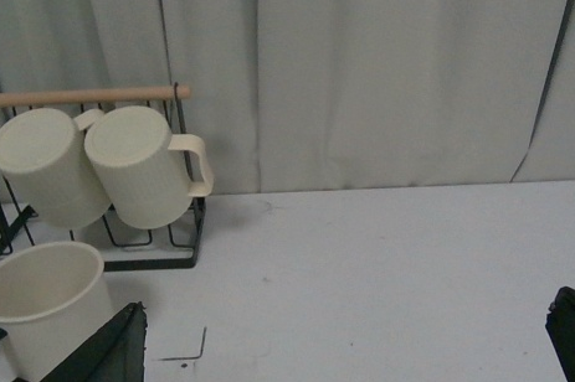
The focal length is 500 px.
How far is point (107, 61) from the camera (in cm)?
52.2
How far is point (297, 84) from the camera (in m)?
0.555
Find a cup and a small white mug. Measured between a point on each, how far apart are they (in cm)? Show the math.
Cup: pixel (65, 282), depth: about 42.8 cm
Small white mug: pixel (36, 151), depth: about 42.4 cm
Difference across the image: about 11.5 cm
Depth difference = 42.8 - 42.4 = 0.4 cm
Distance = sqrt(difference across the image^2 + depth difference^2) = sqrt(11.5^2 + 0.4^2) = 11.5 cm
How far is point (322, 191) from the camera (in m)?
0.666
